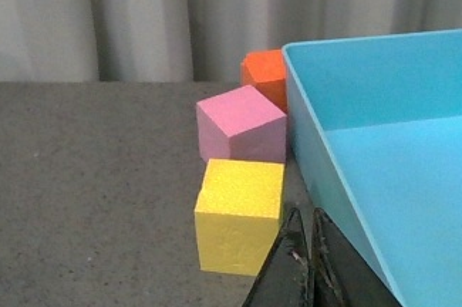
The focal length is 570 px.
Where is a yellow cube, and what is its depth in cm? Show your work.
Position in the image: (239, 202)
Endpoints: (233, 274), (242, 160)
Size in the image = √((242 - 233)² + (274 - 160)²) = 114 px
Real size ≈ 8.2 cm
Depth = focal length × real size / size in the image = 570 × 8.2 / 114 = 41.0 cm
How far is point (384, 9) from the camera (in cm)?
61.9
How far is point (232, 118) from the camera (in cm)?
47.5
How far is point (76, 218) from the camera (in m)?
0.464
